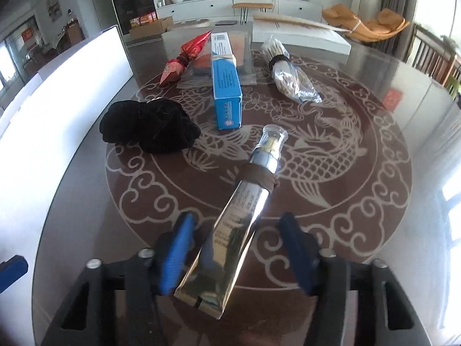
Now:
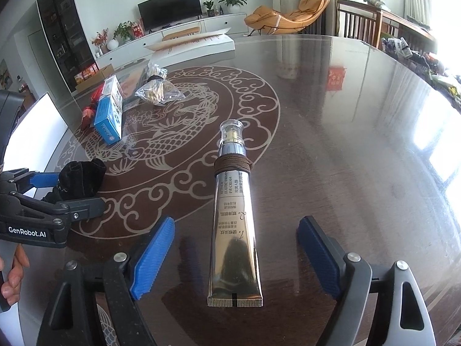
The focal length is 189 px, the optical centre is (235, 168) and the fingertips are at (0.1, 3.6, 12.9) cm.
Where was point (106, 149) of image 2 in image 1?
[210, 133]
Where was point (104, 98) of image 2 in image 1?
[221, 60]
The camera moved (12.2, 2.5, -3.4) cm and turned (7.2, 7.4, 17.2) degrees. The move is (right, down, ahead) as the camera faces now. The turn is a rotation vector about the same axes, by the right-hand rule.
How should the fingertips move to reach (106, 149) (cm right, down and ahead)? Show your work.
In image 1: (210, 133)
Lens distortion: too large to triangulate
Depth by eye ≈ 20.6 cm
Right of the camera ≈ -17.0 cm
Down from the camera ≈ -2.5 cm
Offset = (right, down, depth) - fingertips = (-17.0, -2.5, 20.6) - (0.1, 3.6, 12.9) = (-17.1, -6.1, 7.7) cm
Is that point where the fingertips would close? no
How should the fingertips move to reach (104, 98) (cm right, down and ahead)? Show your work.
In image 1: (221, 60)
Lens distortion: too large to triangulate
Depth by eye ≈ 20.7 cm
Right of the camera ≈ -18.5 cm
Down from the camera ≈ -9.9 cm
Offset = (right, down, depth) - fingertips = (-18.5, -9.9, 20.7) - (0.1, 3.6, 12.9) = (-18.6, -13.5, 7.8) cm
Is that point where the fingertips would close? no
